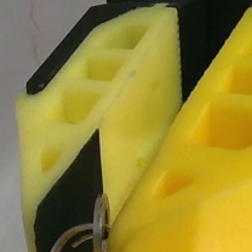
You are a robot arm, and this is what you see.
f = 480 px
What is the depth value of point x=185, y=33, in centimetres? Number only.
12
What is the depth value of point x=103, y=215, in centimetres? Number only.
8
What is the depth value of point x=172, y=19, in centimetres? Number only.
11
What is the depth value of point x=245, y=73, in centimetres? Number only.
9
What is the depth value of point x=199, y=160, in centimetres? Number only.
7
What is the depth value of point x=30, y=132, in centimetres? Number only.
9
